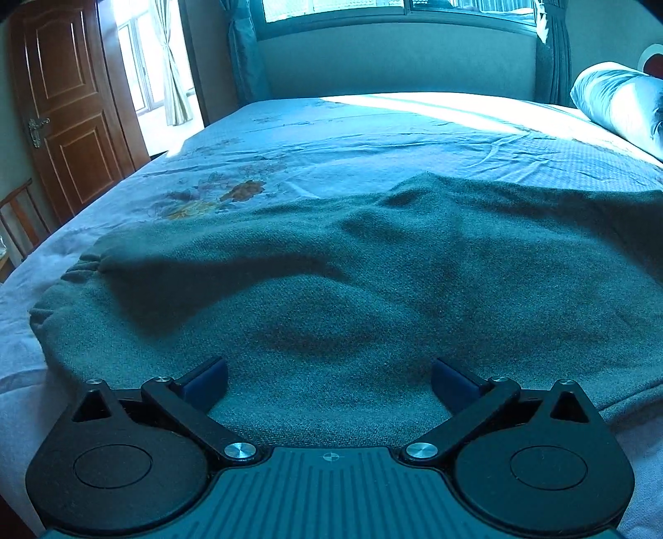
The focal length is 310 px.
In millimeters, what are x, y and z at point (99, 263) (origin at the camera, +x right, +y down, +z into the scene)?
(-186, -19, 199)

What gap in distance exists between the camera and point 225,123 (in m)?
0.84

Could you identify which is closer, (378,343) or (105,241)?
(378,343)

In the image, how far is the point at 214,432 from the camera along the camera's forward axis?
0.226 feet

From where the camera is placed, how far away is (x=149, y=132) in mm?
2994

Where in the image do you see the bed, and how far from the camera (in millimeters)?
[373, 137], 470 millimeters

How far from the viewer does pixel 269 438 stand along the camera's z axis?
115mm

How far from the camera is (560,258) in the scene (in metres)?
0.17

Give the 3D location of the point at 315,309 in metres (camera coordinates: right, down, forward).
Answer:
(-0.009, 0.011, 0.169)

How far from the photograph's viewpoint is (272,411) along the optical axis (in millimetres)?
126

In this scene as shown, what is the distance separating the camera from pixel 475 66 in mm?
1219

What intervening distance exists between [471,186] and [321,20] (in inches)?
65.49

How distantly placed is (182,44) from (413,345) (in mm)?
3943

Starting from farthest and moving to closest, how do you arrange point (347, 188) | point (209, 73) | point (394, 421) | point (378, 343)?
point (209, 73), point (347, 188), point (378, 343), point (394, 421)

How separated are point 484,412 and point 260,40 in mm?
1893

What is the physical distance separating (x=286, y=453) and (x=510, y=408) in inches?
2.64

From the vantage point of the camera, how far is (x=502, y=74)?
1.21 meters

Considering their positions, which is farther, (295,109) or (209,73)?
(209,73)
